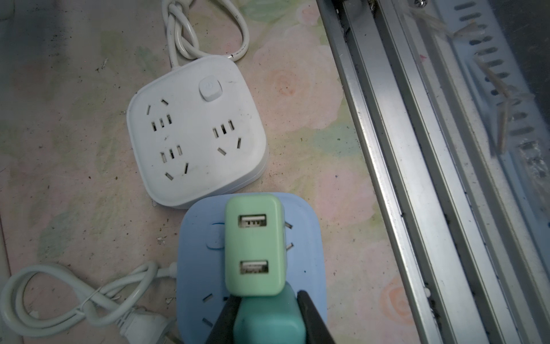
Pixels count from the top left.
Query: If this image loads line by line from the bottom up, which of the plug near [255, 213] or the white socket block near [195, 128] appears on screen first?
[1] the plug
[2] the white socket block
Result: 1
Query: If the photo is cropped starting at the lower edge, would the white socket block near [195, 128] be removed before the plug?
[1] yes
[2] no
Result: 2
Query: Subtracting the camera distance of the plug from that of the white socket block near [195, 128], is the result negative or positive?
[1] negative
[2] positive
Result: 2
